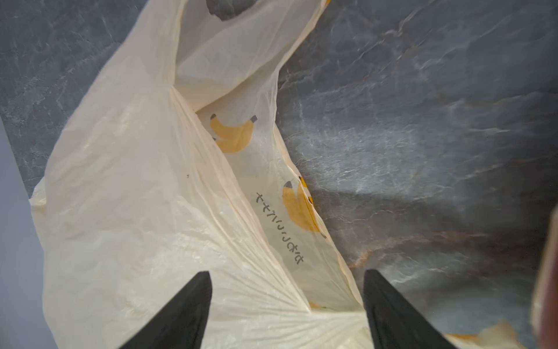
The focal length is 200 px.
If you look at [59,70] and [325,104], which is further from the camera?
[59,70]

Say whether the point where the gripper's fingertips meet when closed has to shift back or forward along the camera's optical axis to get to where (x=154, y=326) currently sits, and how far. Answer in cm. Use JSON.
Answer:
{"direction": "back", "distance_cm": 3.1}

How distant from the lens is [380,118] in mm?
163

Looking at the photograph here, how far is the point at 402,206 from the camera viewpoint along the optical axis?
174mm

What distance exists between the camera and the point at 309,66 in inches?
6.62

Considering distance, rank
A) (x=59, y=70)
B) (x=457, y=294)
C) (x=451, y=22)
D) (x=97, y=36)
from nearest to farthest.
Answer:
1. (x=451, y=22)
2. (x=457, y=294)
3. (x=97, y=36)
4. (x=59, y=70)

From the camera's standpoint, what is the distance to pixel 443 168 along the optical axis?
15.9cm

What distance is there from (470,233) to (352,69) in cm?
16.2

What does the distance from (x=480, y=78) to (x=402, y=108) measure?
2.04 inches

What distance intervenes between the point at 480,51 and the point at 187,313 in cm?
22.8

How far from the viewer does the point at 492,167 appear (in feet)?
0.495

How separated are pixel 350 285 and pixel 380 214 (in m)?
0.070

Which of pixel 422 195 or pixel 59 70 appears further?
pixel 59 70

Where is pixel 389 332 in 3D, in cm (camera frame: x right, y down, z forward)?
(4.1, 5.7, 7.5)

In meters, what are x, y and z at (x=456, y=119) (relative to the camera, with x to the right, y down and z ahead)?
(0.134, -0.038, 0.150)

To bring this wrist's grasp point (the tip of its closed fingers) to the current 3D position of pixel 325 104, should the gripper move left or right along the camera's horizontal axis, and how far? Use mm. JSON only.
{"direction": "right", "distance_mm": 39}

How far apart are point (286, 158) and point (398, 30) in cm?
12.6

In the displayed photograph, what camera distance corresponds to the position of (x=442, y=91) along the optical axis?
0.488 ft

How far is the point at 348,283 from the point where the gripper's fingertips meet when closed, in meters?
0.124

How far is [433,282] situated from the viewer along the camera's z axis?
0.181 metres

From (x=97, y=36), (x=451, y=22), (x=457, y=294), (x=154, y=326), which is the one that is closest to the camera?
(x=154, y=326)

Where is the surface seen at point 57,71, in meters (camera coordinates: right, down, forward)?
(-0.280, -0.117, 0.244)

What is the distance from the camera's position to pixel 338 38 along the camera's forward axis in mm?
158

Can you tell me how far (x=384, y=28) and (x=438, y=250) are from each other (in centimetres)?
18.0

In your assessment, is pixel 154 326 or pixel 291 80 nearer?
pixel 154 326

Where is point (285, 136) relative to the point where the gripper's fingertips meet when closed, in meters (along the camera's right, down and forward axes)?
(0.004, -0.083, 0.093)

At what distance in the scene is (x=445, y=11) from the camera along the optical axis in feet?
0.454
